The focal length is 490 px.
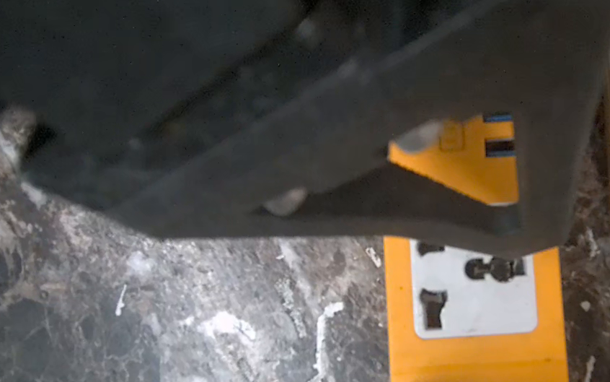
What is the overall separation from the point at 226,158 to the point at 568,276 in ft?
0.44

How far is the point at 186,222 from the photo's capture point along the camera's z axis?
2.71 inches

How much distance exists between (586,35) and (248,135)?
0.108 feet

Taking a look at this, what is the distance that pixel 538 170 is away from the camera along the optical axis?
6.6 cm

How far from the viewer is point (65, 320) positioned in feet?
0.63

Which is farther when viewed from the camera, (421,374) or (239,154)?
(421,374)

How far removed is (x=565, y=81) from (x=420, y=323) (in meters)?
0.09

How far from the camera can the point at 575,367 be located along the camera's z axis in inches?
5.46

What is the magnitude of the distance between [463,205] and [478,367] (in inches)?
2.17

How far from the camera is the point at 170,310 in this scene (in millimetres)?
182

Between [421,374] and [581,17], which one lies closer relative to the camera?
[581,17]

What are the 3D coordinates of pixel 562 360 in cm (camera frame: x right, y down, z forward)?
(6.9, 4.2, 11.4)

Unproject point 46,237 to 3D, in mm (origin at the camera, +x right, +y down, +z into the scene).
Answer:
(-86, 17, 199)

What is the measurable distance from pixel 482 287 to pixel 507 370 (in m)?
0.02

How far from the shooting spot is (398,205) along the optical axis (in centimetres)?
8.2

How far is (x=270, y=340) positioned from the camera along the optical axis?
0.17 meters

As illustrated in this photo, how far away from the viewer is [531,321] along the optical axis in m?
0.12

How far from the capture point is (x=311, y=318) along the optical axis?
0.17 meters

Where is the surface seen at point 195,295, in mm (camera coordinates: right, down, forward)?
(-35, 35, 180)

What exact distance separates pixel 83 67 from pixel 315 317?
133mm
